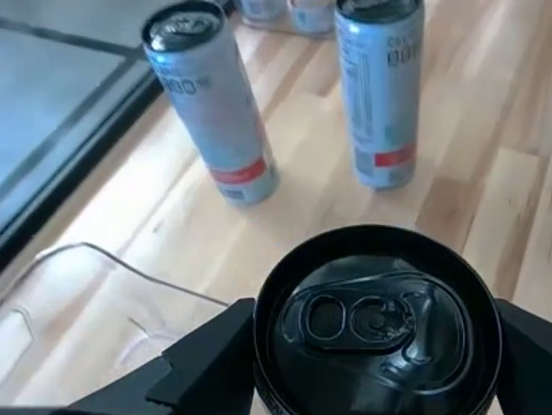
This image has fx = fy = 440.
wrist image vertical delta from the gripper axis to the silvery soda can located at <191, 47>: 7.9 centimetres up
the black-topped soda can located at <380, 329> distance from fingertips: 1.7 centimetres
the silvery soda can located at <191, 47> lateral position vs fingertips: 10.1 centimetres to the left
